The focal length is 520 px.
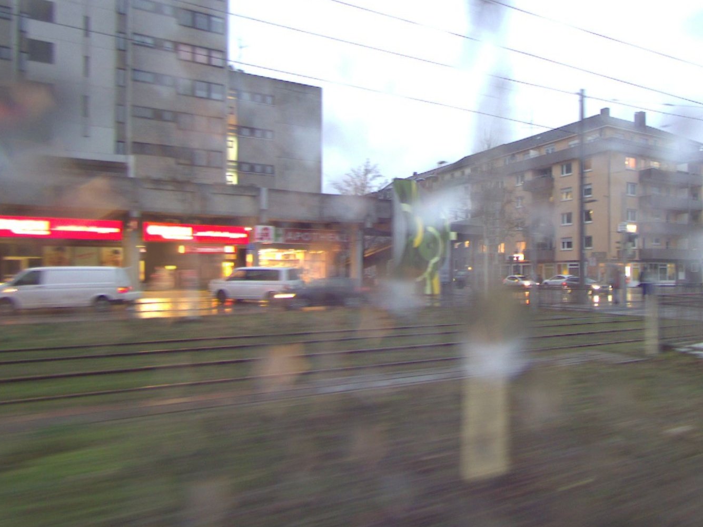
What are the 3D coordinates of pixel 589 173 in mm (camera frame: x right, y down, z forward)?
(25980, -9445, 53910)

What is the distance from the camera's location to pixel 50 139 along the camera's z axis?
3868cm

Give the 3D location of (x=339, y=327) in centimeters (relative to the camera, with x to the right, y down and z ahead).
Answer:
(-24, 146, 1241)

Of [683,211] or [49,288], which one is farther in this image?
[683,211]

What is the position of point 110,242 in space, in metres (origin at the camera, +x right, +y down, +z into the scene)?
(-15.90, -1.37, 36.86)

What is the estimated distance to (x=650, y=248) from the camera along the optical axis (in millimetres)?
52256

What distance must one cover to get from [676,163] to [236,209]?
1989 inches

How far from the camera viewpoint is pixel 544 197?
5862 cm

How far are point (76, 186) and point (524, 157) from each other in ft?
163

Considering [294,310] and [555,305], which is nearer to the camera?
[294,310]

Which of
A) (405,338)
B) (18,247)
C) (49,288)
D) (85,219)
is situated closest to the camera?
(405,338)

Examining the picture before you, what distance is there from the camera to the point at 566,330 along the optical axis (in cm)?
1124

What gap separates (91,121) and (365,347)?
3740cm

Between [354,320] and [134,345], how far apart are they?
218 inches

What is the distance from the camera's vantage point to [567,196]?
56.7 meters

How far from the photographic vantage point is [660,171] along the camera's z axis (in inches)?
2090

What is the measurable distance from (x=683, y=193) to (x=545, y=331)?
56449 millimetres

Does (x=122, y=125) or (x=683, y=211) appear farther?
(x=683, y=211)

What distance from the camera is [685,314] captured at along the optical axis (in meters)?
9.11

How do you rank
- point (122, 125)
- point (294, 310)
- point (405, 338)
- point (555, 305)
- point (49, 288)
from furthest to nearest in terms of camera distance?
1. point (122, 125)
2. point (49, 288)
3. point (555, 305)
4. point (294, 310)
5. point (405, 338)

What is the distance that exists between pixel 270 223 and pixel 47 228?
39.0 feet

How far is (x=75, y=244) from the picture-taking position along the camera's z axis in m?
36.2

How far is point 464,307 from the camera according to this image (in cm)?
1776
